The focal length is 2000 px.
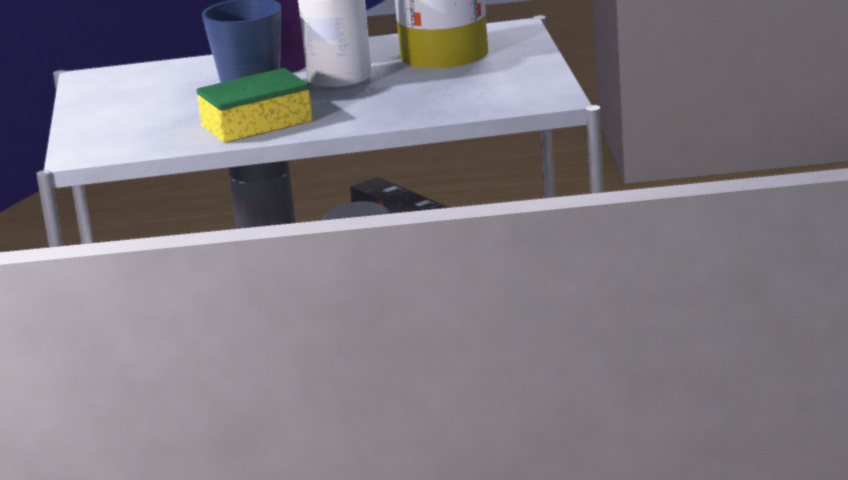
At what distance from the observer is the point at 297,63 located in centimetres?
197.7

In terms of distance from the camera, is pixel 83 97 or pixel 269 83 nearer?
pixel 269 83

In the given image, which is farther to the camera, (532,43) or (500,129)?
(532,43)

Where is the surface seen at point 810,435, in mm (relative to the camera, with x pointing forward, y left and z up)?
(1395, -269, -136)

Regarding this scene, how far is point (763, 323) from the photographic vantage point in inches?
53.46

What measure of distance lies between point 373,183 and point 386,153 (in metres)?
3.256

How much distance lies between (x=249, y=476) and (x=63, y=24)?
4049 mm

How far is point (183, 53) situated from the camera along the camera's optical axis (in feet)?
18.813

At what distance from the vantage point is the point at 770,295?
4.429ft

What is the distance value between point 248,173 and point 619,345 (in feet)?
2.463

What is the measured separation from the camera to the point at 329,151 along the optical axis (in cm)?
180.2

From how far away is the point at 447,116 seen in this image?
1.826m

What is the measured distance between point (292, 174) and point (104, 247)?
3934 millimetres

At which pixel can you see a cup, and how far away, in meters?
(244, 37), 1.858 meters

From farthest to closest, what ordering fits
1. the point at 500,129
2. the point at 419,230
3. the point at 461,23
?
the point at 461,23, the point at 500,129, the point at 419,230

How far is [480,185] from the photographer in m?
5.068

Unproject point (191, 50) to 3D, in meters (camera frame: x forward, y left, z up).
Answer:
(5.764, 0.670, 0.546)

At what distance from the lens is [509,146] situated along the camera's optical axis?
5.303 metres
